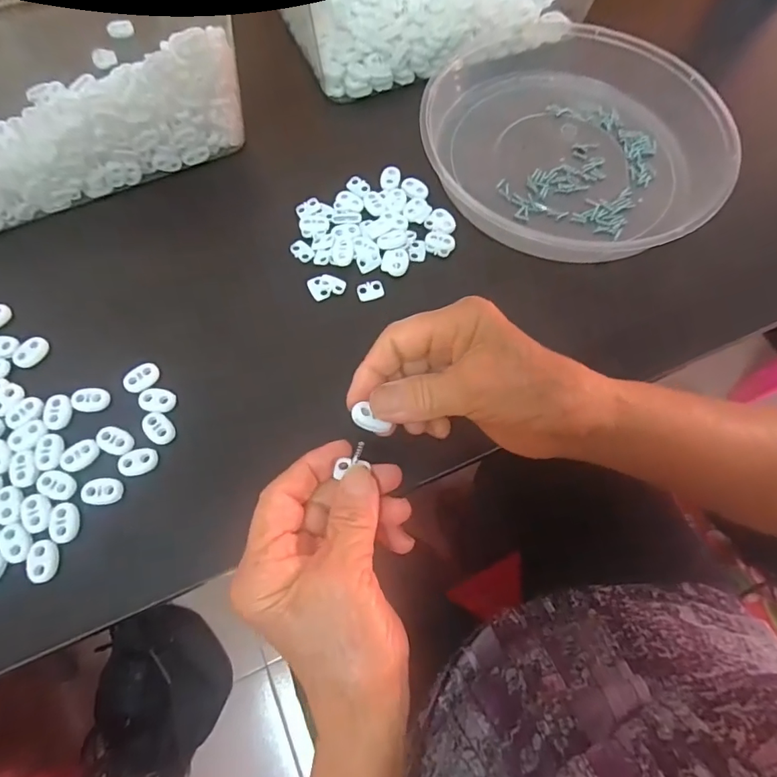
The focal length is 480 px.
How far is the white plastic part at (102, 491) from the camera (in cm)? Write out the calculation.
Edge pixels: (80, 491), (124, 491)
True size ≈ 2.5 cm
Apparent size = 124 - 80 = 44 px
Depth = focal length × true size / apparent size = 480 × 2.5 / 44 = 27.3 cm
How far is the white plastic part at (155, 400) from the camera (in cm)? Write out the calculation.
Edge pixels: (138, 398), (177, 402)
True size ≈ 2.5 cm
Apparent size = √((177 - 138)² + (402 - 398)²) = 39 px
Depth = focal length × true size / apparent size = 480 × 2.5 / 39 = 30.8 cm
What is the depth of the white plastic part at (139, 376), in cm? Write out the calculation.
Edge pixels: (123, 387), (159, 369)
True size ≈ 2.6 cm
Apparent size = √((159 - 123)² + (387 - 369)²) = 40 px
Depth = focal length × true size / apparent size = 480 × 2.6 / 40 = 31.2 cm
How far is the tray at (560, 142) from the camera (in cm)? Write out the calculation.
Edge pixels: (422, 142), (740, 142)
True size ≈ 25.8 cm
Apparent size = 740 - 422 = 318 px
Depth = focal length × true size / apparent size = 480 × 25.8 / 318 = 38.9 cm
